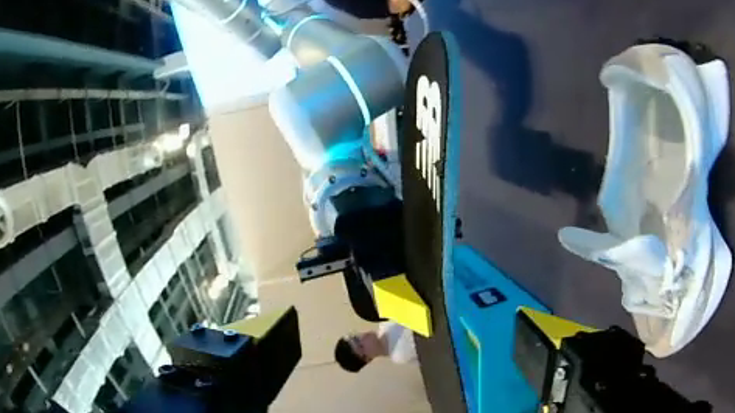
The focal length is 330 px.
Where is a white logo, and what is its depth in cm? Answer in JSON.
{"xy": [429, 93], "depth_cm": 13.8}
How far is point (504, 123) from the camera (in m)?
0.557
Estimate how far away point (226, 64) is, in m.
1.632
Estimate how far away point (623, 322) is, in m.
0.328
